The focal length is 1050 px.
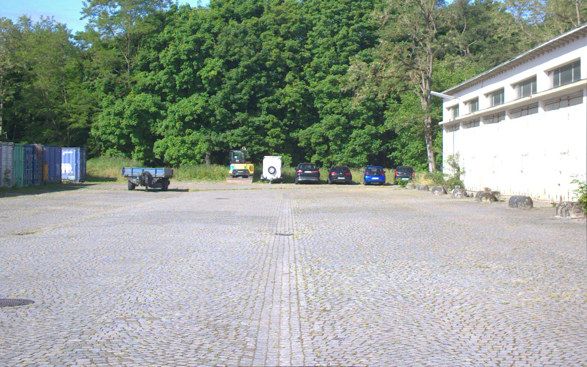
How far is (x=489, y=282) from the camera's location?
13.1 meters

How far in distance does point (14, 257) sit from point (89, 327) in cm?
781

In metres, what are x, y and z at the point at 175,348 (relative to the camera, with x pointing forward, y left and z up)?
(8.58, 0.95, -1.38)

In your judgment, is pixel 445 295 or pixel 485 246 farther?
pixel 485 246

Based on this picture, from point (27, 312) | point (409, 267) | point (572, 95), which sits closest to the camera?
point (27, 312)

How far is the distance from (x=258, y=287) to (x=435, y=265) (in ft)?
11.8

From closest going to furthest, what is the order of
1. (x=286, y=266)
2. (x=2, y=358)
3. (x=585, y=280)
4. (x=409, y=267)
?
(x=2, y=358)
(x=585, y=280)
(x=409, y=267)
(x=286, y=266)

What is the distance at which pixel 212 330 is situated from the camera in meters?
9.60

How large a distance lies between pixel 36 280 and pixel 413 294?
16.1ft

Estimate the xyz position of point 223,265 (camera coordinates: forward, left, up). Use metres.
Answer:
(16.02, 1.03, -1.30)

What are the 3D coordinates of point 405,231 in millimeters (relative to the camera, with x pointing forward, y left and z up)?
(23569, -2569, -1168)

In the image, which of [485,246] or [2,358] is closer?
[2,358]

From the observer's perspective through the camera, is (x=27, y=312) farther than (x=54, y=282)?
No

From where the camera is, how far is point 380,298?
11768 mm

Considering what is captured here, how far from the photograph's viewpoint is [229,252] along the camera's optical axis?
61.1 feet

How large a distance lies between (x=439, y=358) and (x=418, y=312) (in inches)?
94.7

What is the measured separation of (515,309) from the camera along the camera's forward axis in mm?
10755

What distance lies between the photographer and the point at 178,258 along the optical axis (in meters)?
17.0

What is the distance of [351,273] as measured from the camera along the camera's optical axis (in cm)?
1470

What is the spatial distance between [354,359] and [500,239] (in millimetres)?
12629

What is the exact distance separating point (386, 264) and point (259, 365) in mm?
7998

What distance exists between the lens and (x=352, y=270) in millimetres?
15063

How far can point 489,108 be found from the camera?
168 ft
